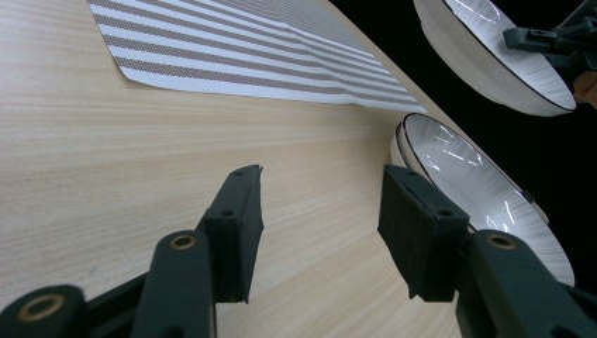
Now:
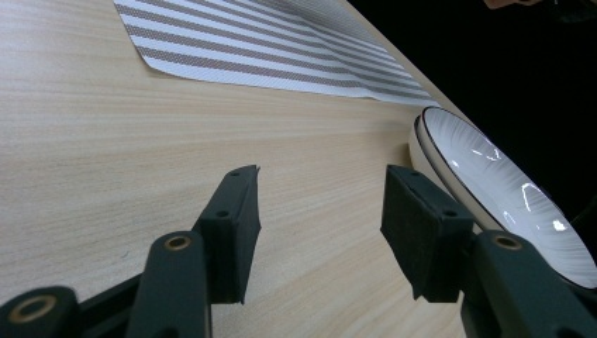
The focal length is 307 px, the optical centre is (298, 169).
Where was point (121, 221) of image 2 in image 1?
[91, 236]
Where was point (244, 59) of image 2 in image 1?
[225, 68]
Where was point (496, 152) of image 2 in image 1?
[478, 157]
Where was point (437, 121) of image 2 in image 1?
[419, 127]
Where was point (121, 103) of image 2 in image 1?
[96, 115]
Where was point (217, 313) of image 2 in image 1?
hidden
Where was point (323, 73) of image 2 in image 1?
[306, 81]
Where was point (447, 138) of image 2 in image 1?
[429, 144]
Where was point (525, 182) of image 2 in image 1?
[506, 186]
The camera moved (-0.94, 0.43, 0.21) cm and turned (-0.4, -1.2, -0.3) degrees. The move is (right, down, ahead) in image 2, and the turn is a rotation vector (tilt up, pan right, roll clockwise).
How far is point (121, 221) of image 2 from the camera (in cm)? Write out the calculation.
In image 1: (91, 236)
Lens distortion: small
Corrected for the turn = (91, 236) rotated by (0.4, 1.2, 0.3) degrees = (100, 232)
Disparity in x = 100 - 121 = -21 px
Pixels from centre = 100 - 298 = -198 px
Depth = (focal length * move right - pixels from centre * move ahead) / disparity = (307 * (-0.94) - (-198) * 0.21) / (-21) = (-288.58 - (-41.58)) / (-21) = -247 / (-21) = 11.8 cm
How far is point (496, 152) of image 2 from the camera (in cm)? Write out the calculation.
In image 1: (478, 157)
Lens distortion: small
Corrected for the turn = (478, 157) rotated by (0.4, 1.2, 0.3) degrees = (487, 156)
Disparity in x = 487 - 496 = -9 px, too small to triangulate
Estimated depth ~ 35.1 cm
